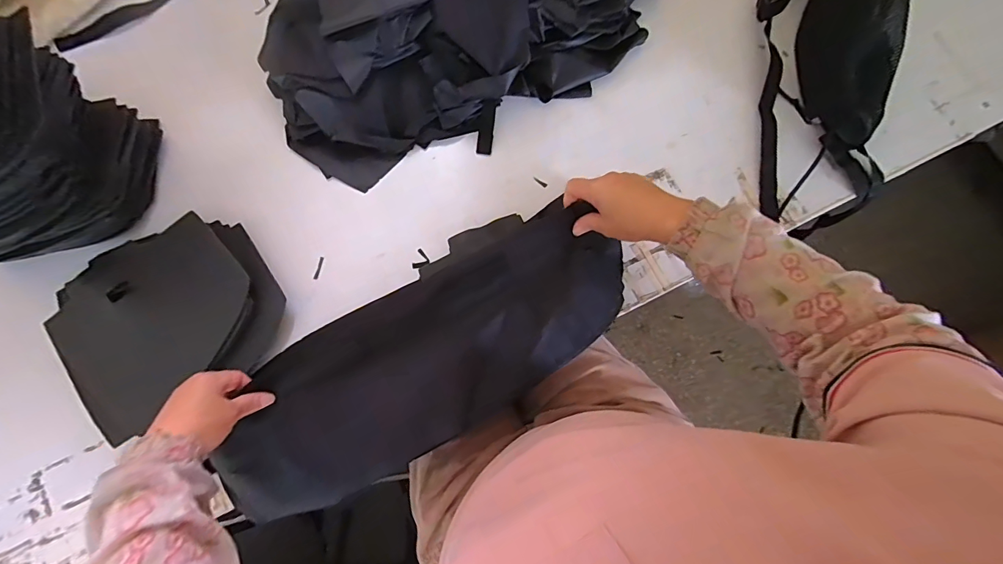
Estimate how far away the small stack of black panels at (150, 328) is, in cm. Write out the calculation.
Edge pixels: (67, 375), (265, 263)
True span ≈ 27.9 cm
Apparent span = sqrt((265 - 67)^2 + (375 - 263)^2) = 227 px
Focal length ≈ 420 px
Distance from the camera = focal length * true span / apparent span = 420 * 27.9 / 227 = 51.6 cm
